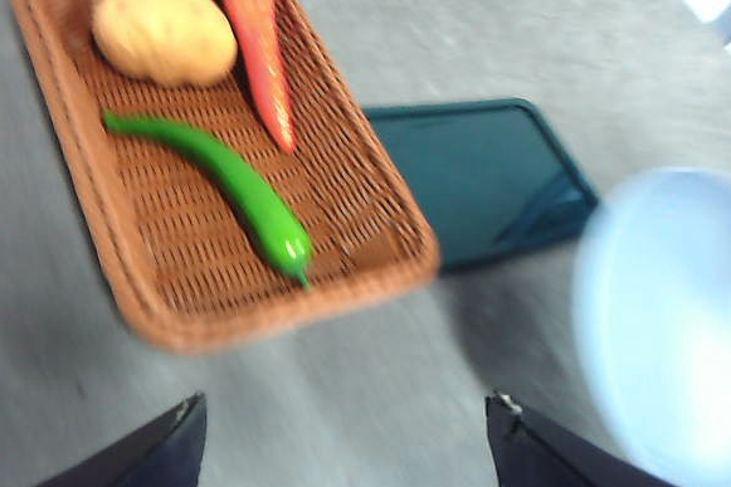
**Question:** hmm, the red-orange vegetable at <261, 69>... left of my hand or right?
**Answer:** Left.

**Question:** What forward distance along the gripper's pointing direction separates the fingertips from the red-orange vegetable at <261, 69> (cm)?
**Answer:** ~31.8 cm.

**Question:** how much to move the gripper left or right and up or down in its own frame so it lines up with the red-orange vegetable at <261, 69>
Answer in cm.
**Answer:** Left by 6.2 cm, up by 7.9 cm.

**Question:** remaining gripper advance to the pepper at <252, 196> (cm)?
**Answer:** ~24.4 cm.

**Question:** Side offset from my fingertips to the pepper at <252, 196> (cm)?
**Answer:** Left by 6.1 cm.

